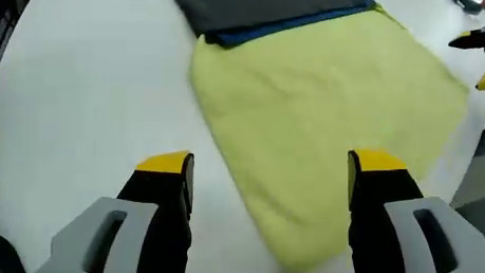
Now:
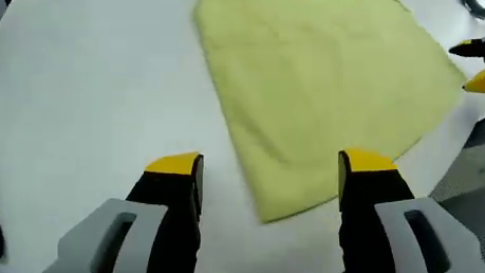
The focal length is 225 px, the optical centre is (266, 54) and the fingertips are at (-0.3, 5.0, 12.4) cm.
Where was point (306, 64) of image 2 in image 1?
[311, 116]
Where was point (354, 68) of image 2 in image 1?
[358, 110]
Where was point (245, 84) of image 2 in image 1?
[253, 151]
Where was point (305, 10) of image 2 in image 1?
[303, 51]
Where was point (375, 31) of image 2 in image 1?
[376, 60]
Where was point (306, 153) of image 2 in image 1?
[319, 209]
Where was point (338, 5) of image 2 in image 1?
[335, 40]
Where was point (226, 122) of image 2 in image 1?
[240, 194]
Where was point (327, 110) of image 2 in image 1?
[335, 162]
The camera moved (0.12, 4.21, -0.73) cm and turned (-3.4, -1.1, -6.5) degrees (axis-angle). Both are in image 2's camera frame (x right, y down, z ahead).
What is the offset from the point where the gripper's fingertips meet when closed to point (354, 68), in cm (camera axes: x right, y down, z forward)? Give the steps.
In image 1: (358, 110)
Lens distortion: too large to triangulate
Depth ≈ 22.1 cm
Right of the camera ≈ 9.1 cm
Down from the camera ≈ 1.4 cm
Offset = (right, down, depth) - fingertips = (9.1, 1.4, 22.1) - (-0.3, 5.0, 12.4) = (9.4, -3.6, 9.7) cm
Would the fingertips close on that exact spot? no
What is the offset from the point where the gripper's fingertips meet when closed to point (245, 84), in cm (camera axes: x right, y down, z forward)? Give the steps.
In image 1: (253, 151)
Lens distortion: too large to triangulate
Depth ≈ 18.1 cm
Right of the camera = (x - centre x) · depth / focal length = (245 - 266) · 18.1 / 225 = -1.7 cm
Down from the camera = (y - centre y) · depth / focal length = (84 - 54) · 18.1 / 225 = 2.4 cm
Offset = (right, down, depth) - fingertips = (-1.7, 2.4, 18.1) - (-0.3, 5.0, 12.4) = (-1.4, -2.6, 5.7) cm
Would the fingertips close on that exact spot? no
